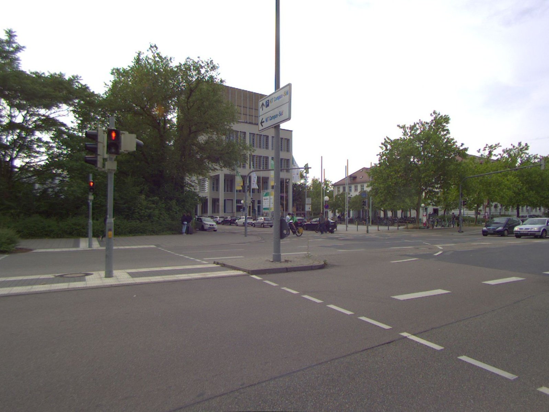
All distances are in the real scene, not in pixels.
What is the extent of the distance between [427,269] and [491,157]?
47820 millimetres

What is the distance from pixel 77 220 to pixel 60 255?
10.6 meters

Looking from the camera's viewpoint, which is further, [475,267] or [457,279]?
[475,267]

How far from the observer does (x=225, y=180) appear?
7038 cm

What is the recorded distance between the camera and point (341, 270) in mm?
8271

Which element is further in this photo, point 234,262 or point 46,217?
point 46,217

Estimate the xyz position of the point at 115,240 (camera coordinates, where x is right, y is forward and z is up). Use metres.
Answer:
(-8.46, 17.78, -1.79)

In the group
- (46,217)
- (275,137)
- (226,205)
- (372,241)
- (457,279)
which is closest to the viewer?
(457,279)

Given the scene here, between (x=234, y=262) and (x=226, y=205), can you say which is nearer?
(x=234, y=262)

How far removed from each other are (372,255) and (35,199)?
825 inches

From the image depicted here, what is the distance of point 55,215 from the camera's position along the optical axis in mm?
21539

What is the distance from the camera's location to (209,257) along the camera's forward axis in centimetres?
1090

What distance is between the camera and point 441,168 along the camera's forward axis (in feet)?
119

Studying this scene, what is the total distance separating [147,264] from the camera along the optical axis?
8.75 meters

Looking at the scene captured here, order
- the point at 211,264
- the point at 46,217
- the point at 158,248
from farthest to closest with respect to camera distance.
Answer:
1. the point at 46,217
2. the point at 158,248
3. the point at 211,264

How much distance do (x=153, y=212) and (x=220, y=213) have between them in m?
34.0

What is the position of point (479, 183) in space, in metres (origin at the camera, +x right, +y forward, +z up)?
(27.17, 45.63, 2.89)

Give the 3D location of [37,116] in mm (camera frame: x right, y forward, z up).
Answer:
(-17763, 24917, 6422)

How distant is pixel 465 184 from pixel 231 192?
44599mm

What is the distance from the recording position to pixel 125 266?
8575mm

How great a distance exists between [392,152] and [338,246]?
26821 mm

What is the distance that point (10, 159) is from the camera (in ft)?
73.4

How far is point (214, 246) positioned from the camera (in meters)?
15.3
